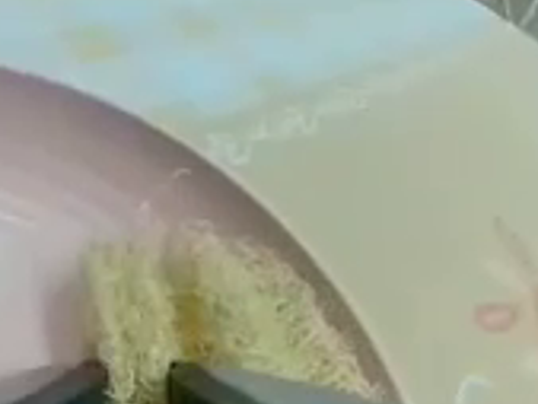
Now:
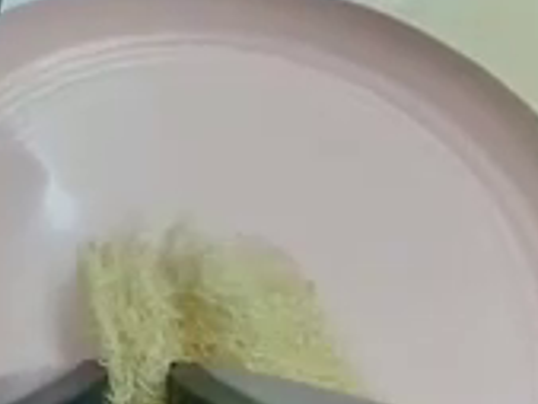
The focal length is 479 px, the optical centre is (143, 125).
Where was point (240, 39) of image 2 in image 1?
[30, 160]
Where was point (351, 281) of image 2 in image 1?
out of view
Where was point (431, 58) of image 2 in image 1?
[265, 245]
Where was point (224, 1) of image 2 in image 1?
[20, 106]
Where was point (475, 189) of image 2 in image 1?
out of view
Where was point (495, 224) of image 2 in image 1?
out of view
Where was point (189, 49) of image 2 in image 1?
out of view
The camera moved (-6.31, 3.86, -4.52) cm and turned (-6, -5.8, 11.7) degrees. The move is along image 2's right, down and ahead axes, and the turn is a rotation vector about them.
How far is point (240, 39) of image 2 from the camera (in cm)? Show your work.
Same point in image 1: (30, 160)
Lens distortion: small
Corrected for the turn = (30, 160) rotated by (6, 5.8, -11.7) degrees = (84, 127)
Disparity in x = 84 - 240 = -156 px
Pixels from centre = 84 - 143 = -59 px
Depth = (focal length * move right - pixels from centre * move ahead) / disparity = (479 * (-6.31) - (-59) * (-4.52)) / (-156) = (-3022.49 - 266.68) / (-156) = -3289.17 / (-156) = 21.1 cm
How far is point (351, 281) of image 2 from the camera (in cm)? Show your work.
Same point in image 1: out of view, so can't triangulate
Depth by eye: about 14.0 cm
